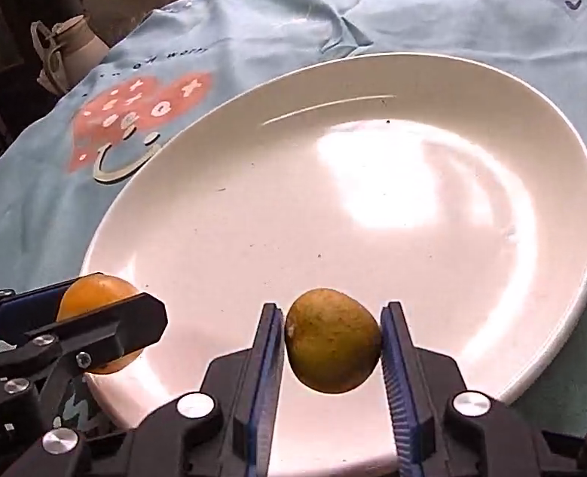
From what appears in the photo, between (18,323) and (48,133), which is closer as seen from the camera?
(18,323)

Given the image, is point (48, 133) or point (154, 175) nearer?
point (154, 175)

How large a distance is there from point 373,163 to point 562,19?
20.1 cm

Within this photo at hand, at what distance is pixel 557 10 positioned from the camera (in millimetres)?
286

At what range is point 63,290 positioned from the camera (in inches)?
6.48

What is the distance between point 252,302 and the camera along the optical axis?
0.217 meters

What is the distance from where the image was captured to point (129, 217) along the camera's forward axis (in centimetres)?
26.8

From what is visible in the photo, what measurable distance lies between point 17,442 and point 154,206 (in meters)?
0.207

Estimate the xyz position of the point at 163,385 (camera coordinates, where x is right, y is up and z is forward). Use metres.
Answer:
(-0.059, -0.066, 0.196)

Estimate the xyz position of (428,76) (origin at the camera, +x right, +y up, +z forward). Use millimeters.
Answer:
(79, 96, 255)

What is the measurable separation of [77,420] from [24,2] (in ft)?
4.997

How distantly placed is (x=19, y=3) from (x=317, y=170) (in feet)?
4.854

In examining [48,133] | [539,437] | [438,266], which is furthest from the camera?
[48,133]

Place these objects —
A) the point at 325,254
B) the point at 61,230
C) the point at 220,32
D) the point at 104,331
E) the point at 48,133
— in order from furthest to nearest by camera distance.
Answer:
1. the point at 220,32
2. the point at 48,133
3. the point at 61,230
4. the point at 325,254
5. the point at 104,331

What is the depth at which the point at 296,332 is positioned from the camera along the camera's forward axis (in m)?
0.111

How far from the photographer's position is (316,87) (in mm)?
292

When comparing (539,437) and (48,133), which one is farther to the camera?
(48,133)

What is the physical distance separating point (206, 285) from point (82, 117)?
0.277 meters

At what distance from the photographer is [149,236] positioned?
0.267 metres

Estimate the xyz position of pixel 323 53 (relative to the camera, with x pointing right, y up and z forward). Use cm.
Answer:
(2.3, 14.9, 35.1)

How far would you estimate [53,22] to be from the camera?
1331 mm

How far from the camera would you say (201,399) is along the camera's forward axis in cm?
8.0

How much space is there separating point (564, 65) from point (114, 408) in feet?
1.017
